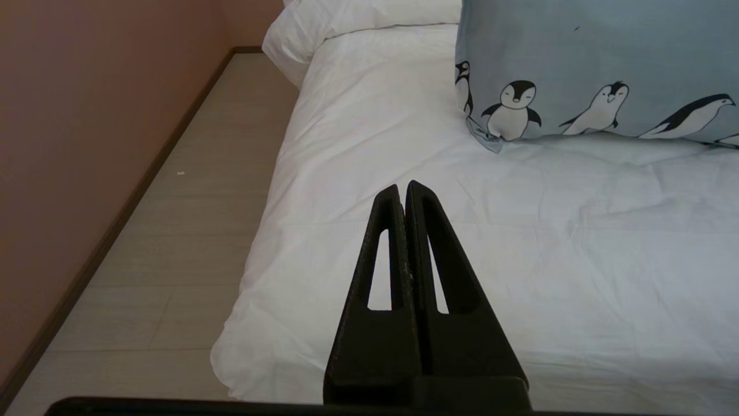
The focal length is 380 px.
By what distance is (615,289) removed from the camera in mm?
398

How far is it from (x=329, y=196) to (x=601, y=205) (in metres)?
0.356

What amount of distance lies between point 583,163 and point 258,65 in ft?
7.026

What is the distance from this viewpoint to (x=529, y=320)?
0.383 metres

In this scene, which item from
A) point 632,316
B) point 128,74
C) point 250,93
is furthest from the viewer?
point 250,93

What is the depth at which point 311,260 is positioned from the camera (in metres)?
0.433

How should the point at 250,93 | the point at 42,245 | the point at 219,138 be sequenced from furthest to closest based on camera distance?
the point at 250,93 > the point at 219,138 > the point at 42,245

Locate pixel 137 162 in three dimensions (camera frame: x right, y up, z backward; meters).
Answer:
(-0.883, 0.189, -1.415)

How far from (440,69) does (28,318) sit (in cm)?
119.3

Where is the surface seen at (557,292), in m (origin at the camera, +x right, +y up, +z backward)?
(0.200, -0.086, -0.397)

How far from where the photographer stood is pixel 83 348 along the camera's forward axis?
0.984 m

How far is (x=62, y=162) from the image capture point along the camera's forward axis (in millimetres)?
1074

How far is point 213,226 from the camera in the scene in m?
1.288

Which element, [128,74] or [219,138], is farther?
[219,138]

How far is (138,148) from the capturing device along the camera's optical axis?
1427 millimetres

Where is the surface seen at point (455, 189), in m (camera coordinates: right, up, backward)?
(0.116, 0.031, -0.511)

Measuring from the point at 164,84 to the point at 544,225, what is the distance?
170.1cm

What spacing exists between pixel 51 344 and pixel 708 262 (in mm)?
1396

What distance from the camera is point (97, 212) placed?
1.206 m

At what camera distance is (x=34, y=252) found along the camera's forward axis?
97.8cm

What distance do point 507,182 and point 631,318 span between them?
218 mm

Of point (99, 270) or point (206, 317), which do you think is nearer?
point (206, 317)

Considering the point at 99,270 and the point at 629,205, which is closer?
the point at 629,205
